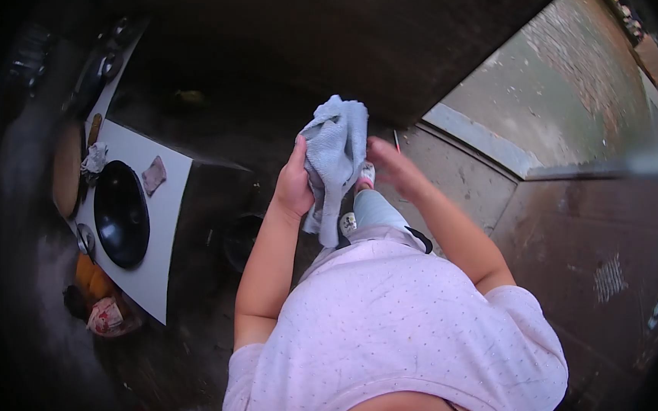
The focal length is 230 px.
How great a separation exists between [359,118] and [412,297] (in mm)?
297

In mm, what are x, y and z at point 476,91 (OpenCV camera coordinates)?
(1021, -786, 1241)

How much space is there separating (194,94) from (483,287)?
5.232ft

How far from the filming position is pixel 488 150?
1231 millimetres

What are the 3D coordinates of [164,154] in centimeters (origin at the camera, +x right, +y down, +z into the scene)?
(-56.2, -16.5, 63.8)

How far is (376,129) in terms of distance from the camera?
124.0 centimetres

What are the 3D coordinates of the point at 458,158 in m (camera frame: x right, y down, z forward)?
(0.803, -0.287, 1.270)

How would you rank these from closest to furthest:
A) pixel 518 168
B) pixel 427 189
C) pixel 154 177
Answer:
pixel 427 189, pixel 154 177, pixel 518 168

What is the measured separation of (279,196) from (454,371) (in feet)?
0.988

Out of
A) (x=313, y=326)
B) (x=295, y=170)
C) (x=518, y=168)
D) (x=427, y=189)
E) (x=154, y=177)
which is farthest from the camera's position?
(x=518, y=168)

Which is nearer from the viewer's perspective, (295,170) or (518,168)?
(295,170)

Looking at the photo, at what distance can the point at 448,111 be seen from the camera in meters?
1.253

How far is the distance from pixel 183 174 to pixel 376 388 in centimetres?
73.4

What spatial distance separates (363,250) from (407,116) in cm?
96.9

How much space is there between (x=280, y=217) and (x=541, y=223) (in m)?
1.258

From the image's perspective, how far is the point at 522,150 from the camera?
124.0cm

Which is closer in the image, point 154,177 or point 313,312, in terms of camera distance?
point 313,312

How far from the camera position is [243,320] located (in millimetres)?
324

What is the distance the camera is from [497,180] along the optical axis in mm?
1238

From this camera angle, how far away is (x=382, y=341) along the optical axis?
0.614 feet

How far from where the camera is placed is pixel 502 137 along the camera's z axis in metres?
1.245

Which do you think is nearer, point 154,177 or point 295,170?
point 295,170

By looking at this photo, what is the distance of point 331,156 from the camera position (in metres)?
0.322
